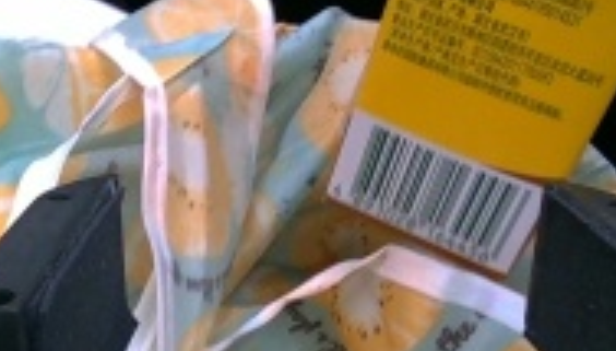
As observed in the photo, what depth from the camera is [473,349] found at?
5.45 inches

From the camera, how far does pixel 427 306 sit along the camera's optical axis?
0.462 ft

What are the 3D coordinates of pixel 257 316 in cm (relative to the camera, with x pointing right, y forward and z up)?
(-1.1, 15.0, -3.0)

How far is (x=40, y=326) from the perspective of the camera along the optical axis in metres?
0.071

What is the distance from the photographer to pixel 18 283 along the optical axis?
7.3cm

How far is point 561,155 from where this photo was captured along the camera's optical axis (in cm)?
12.2

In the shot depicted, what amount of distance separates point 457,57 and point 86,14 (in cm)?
33.6

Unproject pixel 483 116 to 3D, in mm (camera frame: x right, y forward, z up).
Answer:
(30, 125, 10)

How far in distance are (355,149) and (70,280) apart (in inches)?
2.74

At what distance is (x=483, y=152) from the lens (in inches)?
5.01

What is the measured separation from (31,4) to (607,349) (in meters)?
0.397

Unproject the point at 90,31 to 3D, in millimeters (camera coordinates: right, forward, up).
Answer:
(-121, 397, 79)

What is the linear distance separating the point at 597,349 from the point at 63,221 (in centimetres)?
6.8

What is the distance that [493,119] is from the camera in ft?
0.409

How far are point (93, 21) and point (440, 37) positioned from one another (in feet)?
1.070

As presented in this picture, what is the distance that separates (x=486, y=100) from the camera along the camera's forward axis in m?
0.124

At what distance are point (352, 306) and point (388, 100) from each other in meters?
0.046

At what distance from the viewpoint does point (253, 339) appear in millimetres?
151
